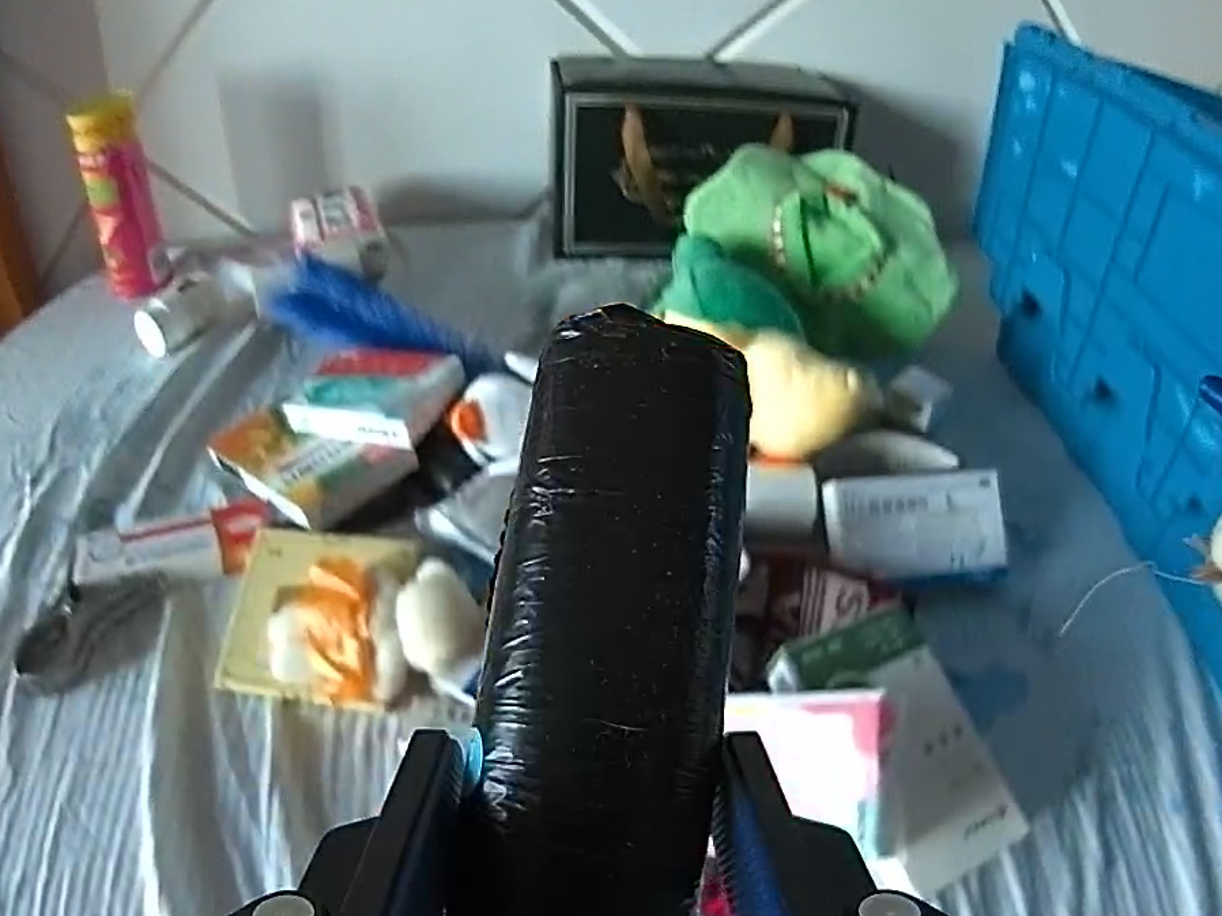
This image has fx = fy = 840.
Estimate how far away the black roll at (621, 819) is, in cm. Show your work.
Physical span ≈ 3.2 cm
Opposite edges: (474, 796), (706, 833)
Span in pixels = sqrt((706 - 474)^2 + (833 - 796)^2) = 235 px
Distance = focal length * physical span / span in pixels = 840 * 3.2 / 235 = 11.4 cm
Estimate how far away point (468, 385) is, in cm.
52.3
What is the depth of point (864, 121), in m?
0.787
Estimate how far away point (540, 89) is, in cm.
75.2
